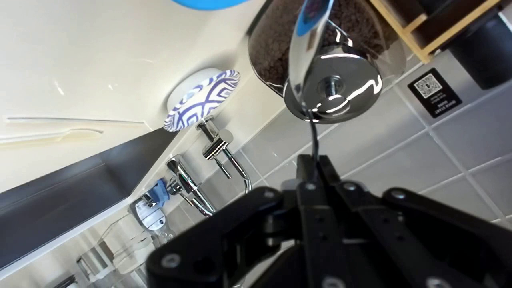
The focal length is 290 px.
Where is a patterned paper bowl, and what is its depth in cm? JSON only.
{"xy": [210, 93], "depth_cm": 54.0}
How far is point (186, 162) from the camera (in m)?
0.917
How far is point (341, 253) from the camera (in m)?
0.079
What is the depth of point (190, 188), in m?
0.856
